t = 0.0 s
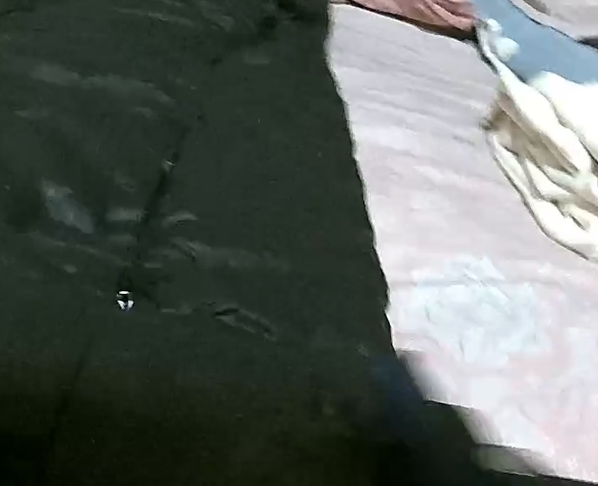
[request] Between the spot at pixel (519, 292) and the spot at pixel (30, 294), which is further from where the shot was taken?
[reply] The spot at pixel (519, 292)
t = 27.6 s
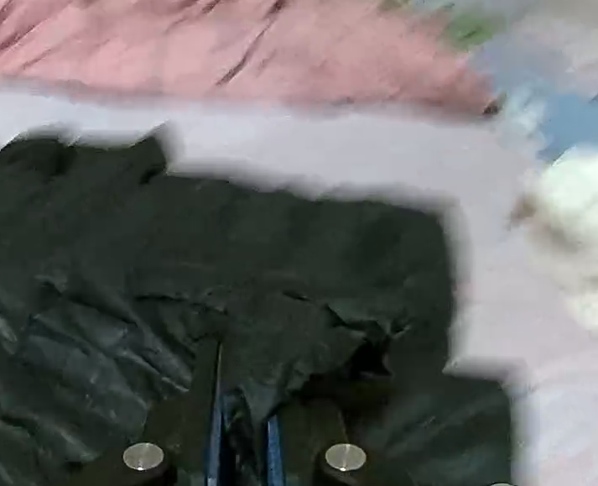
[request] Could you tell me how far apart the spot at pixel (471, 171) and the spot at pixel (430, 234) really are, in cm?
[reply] 29.7 cm
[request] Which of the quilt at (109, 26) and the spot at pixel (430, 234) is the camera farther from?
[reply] The quilt at (109, 26)
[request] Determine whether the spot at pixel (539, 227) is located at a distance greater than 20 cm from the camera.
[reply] Yes
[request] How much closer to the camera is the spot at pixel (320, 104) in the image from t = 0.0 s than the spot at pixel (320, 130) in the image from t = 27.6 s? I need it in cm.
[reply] 28.8 cm
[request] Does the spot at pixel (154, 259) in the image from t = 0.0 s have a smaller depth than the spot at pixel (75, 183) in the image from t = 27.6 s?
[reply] Yes
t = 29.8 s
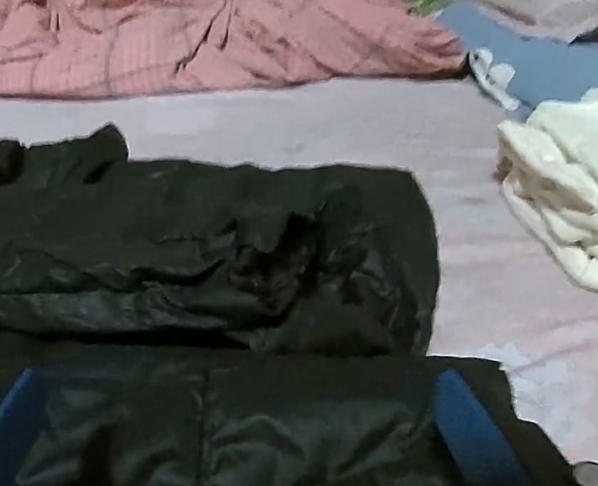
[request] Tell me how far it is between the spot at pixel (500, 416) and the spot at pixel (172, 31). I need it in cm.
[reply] 69.1 cm
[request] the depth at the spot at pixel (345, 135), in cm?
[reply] 53.3 cm
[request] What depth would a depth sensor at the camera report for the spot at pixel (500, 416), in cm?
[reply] 9.4 cm
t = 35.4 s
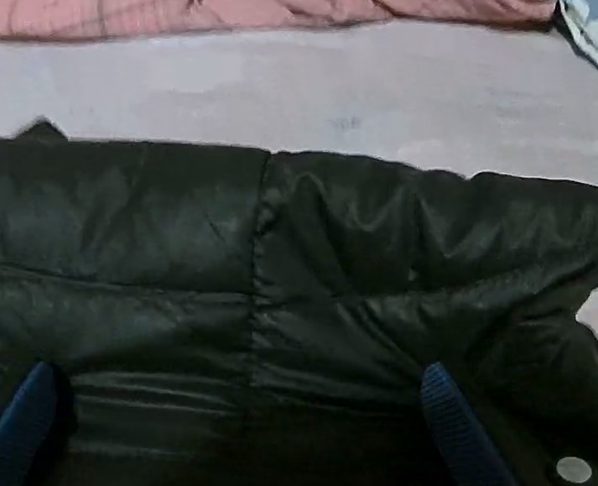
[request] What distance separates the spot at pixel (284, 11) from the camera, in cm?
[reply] 47.5 cm
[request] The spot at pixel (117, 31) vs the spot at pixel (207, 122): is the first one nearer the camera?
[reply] No
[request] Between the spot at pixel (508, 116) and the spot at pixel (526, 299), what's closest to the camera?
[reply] The spot at pixel (526, 299)
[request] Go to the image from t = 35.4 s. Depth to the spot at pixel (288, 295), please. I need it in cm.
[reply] 12.6 cm
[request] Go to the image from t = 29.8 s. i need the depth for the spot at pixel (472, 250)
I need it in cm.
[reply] 34.7 cm
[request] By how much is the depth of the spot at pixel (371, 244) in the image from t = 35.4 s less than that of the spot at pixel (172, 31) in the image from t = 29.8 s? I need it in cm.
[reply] 53.8 cm
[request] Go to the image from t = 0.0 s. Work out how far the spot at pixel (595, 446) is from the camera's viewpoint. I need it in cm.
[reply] 19.0 cm
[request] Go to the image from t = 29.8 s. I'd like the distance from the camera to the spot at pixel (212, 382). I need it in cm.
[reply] 15.0 cm
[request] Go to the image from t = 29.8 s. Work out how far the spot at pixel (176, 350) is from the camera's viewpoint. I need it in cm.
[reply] 16.6 cm
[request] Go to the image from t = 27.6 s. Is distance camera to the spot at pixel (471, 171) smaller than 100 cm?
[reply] Yes
